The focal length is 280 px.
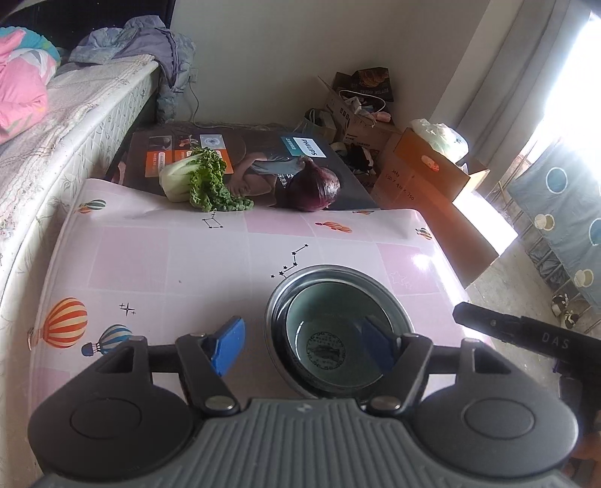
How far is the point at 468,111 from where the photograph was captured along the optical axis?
3.767 ft

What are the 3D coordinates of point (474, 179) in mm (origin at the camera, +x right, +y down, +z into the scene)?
(630, -285, 861)

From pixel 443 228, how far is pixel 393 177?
0.28 m

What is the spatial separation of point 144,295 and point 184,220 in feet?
0.45

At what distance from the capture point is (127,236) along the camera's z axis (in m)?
0.32

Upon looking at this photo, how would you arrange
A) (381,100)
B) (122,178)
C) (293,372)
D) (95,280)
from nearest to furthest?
1. (293,372)
2. (95,280)
3. (122,178)
4. (381,100)

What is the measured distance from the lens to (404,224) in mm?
536

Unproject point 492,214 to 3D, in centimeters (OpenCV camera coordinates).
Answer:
(78.3, -17.4, 95.8)

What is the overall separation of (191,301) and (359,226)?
31.1 cm

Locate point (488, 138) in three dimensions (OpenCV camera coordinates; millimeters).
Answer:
(963, -614, 1127)

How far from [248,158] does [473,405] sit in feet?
2.10

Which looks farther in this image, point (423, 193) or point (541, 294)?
point (541, 294)

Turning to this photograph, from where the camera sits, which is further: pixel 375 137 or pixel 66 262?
pixel 375 137

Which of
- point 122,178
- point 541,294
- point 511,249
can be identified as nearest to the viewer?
point 122,178

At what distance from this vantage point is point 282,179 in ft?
1.93

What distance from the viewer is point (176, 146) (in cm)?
56.3

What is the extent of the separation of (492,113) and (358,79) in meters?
0.80

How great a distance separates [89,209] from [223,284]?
0.827ft

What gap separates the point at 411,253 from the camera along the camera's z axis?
46.9 cm

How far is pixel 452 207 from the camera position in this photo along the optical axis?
86.7 cm

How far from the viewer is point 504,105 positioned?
3.241ft

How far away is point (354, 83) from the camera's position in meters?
1.42

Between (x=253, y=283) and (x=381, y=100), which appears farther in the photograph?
(x=381, y=100)
